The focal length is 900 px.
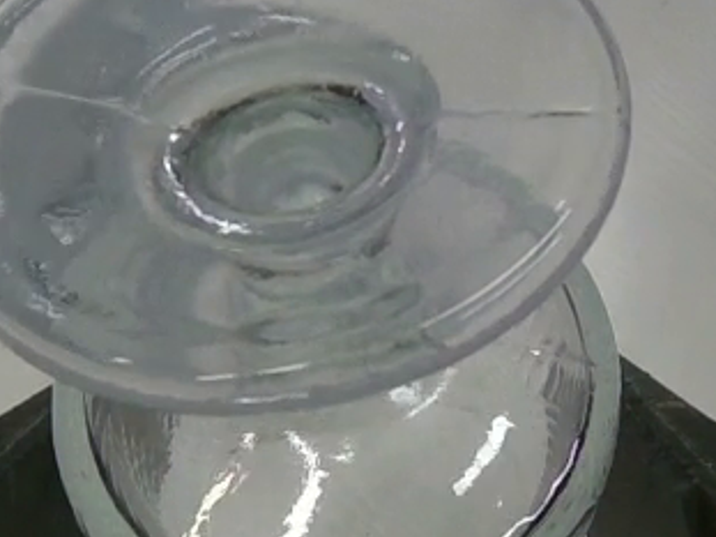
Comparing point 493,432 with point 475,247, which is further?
point 493,432

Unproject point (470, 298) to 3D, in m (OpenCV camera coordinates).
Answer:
(0.012, 0.003, 0.092)

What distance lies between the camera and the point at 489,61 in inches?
3.97

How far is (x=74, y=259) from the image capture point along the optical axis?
97 millimetres

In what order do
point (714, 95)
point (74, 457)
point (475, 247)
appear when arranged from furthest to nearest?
point (714, 95), point (74, 457), point (475, 247)

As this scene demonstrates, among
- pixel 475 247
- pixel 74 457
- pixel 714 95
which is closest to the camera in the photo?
pixel 475 247

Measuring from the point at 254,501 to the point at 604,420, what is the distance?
0.155 feet

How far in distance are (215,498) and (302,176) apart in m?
0.043

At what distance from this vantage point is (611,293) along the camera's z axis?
15.16 inches

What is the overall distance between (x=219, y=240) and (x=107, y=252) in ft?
0.040

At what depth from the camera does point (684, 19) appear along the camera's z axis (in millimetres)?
442

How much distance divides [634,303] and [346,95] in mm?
307

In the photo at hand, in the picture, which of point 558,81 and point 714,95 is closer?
point 558,81

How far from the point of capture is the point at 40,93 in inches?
4.09

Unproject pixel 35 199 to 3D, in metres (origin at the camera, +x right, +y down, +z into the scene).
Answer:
(-0.035, -0.007, 0.099)

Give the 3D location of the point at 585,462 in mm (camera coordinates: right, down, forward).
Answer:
(30, 25, 117)

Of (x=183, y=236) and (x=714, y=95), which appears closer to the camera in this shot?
(x=183, y=236)

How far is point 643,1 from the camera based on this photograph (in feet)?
1.461

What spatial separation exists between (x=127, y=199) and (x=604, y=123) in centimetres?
5.2

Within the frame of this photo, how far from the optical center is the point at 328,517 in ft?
0.370

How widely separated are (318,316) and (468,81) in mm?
32

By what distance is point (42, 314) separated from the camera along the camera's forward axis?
9.3 cm

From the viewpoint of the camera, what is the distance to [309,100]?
10.5 cm
